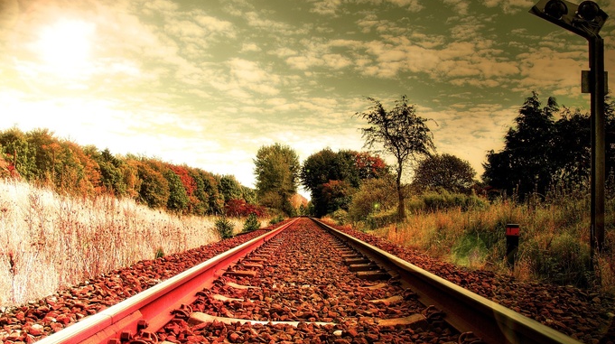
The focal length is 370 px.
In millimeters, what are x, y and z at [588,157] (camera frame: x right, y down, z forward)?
(24627, -1263, 32159)

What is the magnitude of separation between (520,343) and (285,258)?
513 cm

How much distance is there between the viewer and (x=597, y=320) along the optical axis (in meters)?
2.92

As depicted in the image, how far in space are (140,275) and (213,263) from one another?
102 centimetres

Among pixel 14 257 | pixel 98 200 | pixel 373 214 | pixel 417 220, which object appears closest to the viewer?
pixel 14 257

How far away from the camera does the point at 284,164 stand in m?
47.7

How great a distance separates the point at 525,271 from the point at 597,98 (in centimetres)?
304

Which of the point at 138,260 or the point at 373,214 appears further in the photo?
the point at 373,214

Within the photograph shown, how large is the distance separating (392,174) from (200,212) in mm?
21352

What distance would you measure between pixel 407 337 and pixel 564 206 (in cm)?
748

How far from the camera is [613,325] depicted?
276 cm

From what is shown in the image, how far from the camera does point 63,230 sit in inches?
206

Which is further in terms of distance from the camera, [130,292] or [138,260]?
[138,260]

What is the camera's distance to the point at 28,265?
4193mm

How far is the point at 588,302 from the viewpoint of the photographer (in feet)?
12.0

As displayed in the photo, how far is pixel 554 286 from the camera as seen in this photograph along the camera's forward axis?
4359 millimetres

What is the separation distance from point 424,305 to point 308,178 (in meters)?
45.9

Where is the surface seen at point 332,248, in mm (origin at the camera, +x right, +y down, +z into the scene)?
(576, 1743, 8380)

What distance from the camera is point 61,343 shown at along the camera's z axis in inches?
69.3

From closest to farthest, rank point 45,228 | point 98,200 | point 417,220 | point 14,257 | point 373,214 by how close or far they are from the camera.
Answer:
point 14,257 → point 45,228 → point 98,200 → point 417,220 → point 373,214

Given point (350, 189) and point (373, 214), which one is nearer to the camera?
point (373, 214)

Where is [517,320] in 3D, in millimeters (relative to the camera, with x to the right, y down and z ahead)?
(1134, 803, 1980)

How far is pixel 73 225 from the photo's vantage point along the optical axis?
560 centimetres
